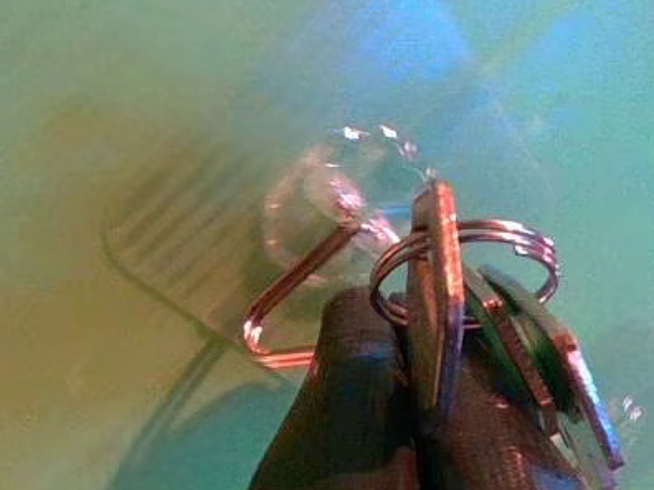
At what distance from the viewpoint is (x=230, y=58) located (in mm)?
86

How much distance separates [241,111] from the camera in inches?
3.51

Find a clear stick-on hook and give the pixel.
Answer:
(329, 218)

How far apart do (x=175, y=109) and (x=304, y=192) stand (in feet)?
0.07

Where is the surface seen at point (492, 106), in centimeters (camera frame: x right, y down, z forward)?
(2.5, -2.0, 10.0)

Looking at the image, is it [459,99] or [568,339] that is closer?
[568,339]

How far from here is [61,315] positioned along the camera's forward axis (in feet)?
0.31

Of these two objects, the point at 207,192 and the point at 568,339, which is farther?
the point at 207,192

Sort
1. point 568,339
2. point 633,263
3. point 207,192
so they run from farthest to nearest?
1. point 633,263
2. point 207,192
3. point 568,339

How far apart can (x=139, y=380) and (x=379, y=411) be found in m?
0.05

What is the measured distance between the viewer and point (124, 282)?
0.10 meters

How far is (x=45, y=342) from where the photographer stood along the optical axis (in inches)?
3.80

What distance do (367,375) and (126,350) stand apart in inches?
1.62

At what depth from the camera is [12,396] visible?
0.10 metres

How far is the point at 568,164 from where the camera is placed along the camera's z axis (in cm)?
10.9

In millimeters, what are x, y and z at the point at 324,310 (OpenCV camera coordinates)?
(0, 10, 103)

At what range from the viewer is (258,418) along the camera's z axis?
11.5 centimetres

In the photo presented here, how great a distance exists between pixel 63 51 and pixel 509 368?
0.06 metres
